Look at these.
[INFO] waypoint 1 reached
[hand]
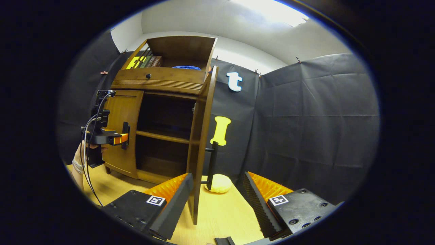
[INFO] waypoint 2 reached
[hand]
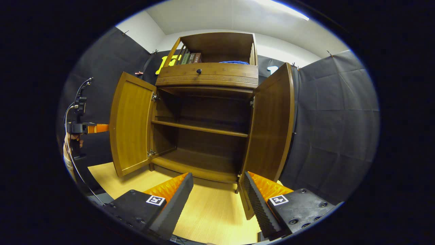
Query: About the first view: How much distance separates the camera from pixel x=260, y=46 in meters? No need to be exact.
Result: The camera sees pixel x=260, y=46 at a depth of 1.33 meters.
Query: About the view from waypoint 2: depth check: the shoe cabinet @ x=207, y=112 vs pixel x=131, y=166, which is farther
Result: For the shoe cabinet @ x=207, y=112 versus pixel x=131, y=166, the deeper object is the shoe cabinet @ x=207, y=112.
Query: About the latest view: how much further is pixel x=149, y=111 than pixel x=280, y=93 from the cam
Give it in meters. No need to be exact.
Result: The additional distance from the camera to pixel x=149, y=111, beyond pixel x=280, y=93, is 0.28 meters.
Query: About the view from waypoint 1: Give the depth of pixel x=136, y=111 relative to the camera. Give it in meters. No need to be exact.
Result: Seen from the camera, pixel x=136, y=111 lies at a depth of 0.40 meters.
